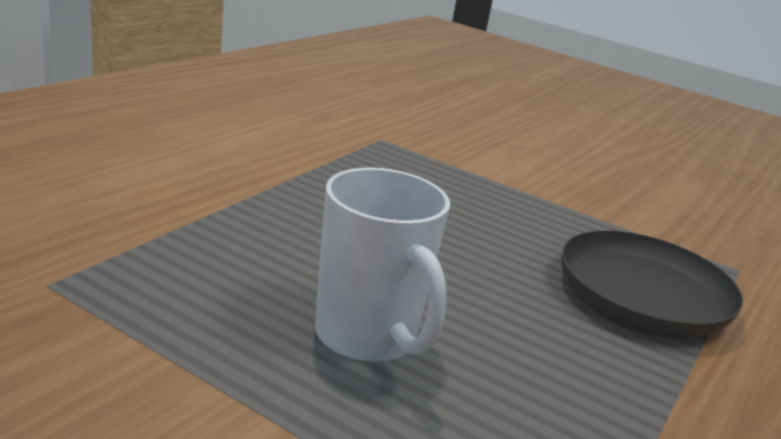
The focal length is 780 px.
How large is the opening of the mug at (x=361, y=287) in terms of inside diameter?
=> 7cm
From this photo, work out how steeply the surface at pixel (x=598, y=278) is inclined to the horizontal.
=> 0 deg
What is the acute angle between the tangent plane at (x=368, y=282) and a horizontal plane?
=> 88 deg
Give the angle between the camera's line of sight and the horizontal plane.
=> 26 deg
